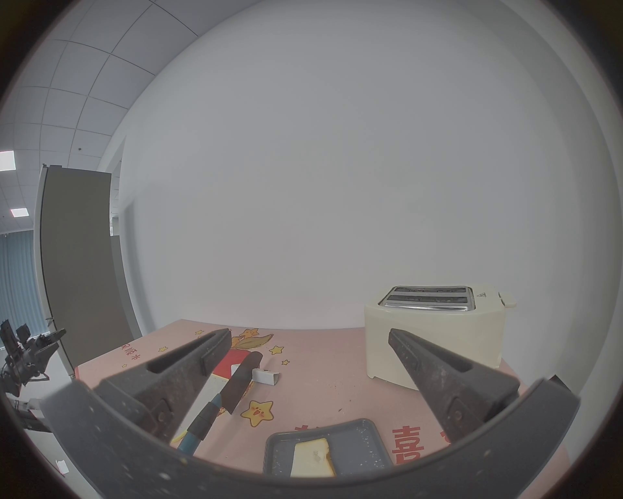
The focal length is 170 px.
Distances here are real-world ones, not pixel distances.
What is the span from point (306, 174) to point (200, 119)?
0.678 metres

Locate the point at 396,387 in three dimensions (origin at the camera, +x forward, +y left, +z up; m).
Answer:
(0.232, -0.156, -0.249)

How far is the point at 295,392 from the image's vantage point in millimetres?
268

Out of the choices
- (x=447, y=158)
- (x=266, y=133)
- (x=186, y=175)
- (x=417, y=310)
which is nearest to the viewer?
(x=417, y=310)

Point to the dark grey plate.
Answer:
(364, 445)

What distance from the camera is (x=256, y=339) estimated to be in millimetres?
499

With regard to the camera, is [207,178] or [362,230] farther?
[207,178]

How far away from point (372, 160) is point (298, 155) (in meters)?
0.226

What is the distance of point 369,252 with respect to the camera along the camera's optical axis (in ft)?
1.483

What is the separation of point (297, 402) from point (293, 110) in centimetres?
78.7

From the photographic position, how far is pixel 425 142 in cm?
37.6

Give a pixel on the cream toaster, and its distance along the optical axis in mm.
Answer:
(434, 331), 186 mm

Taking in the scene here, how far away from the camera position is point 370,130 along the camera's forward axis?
0.417 meters

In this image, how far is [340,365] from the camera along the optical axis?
1.081ft

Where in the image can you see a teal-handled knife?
(216, 400)

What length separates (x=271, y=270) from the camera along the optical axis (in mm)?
542

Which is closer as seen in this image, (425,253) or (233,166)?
(425,253)

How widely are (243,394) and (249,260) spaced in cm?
40.3

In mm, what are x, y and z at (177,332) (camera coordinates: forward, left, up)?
(568, 577, -359)

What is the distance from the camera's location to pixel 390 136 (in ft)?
1.322
